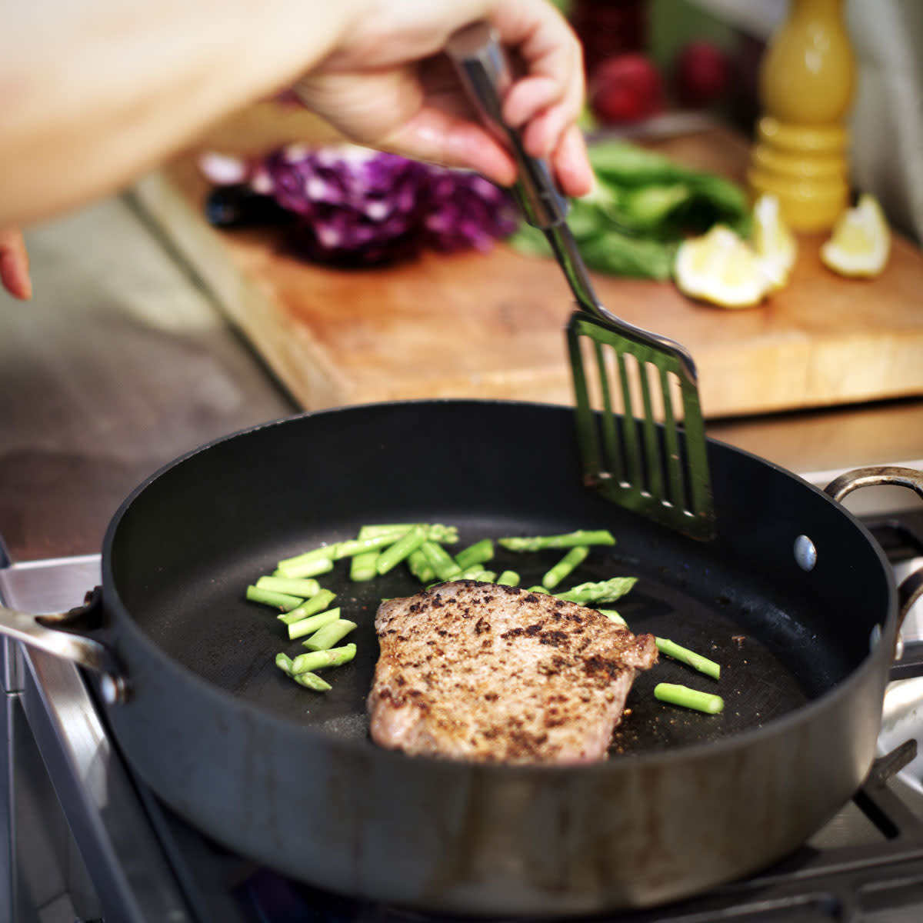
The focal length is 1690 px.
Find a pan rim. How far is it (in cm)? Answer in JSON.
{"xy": [499, 769], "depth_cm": 52.5}
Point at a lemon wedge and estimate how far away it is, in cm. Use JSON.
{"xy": [774, 240], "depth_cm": 97.6}
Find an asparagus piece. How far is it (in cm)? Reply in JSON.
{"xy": [558, 540], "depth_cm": 75.7}
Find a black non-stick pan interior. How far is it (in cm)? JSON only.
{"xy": [489, 495], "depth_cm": 78.4}
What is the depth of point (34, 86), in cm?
50.7
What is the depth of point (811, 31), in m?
1.04
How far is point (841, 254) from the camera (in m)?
0.99
